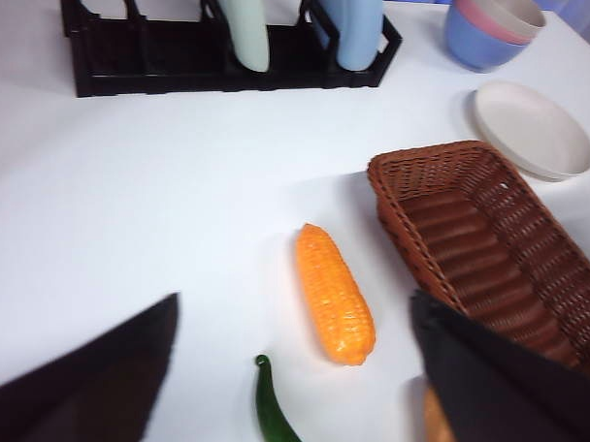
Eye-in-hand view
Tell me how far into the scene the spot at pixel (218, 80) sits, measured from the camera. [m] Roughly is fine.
About 0.53 metres.

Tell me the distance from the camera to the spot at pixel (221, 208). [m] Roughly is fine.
That's 0.44 metres.

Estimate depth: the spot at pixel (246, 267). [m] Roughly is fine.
It's 0.41 metres away.

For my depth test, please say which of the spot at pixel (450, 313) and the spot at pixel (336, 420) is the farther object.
It would be the spot at pixel (336, 420).

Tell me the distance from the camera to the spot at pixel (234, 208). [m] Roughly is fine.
Depth: 0.45 metres.

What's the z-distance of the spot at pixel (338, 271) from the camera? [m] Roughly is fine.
It's roughly 0.38 metres from the lens.

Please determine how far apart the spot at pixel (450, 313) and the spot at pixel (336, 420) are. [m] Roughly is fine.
The distance is about 0.28 metres.

